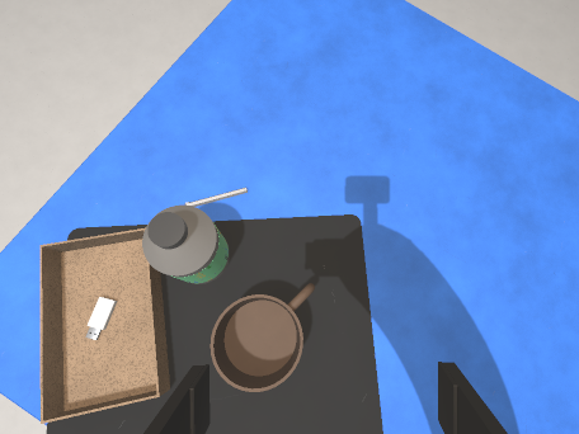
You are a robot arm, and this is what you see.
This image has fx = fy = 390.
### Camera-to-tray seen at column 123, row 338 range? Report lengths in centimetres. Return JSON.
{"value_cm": 47.1}

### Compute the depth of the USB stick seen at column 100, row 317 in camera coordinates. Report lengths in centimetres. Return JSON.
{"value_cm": 46.7}

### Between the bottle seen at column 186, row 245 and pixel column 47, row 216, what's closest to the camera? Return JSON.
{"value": "bottle seen at column 186, row 245"}

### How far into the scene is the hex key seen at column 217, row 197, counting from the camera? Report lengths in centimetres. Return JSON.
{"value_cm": 50.8}

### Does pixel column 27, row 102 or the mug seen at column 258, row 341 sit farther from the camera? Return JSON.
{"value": "pixel column 27, row 102"}

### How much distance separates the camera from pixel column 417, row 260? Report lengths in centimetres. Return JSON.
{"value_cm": 50.1}

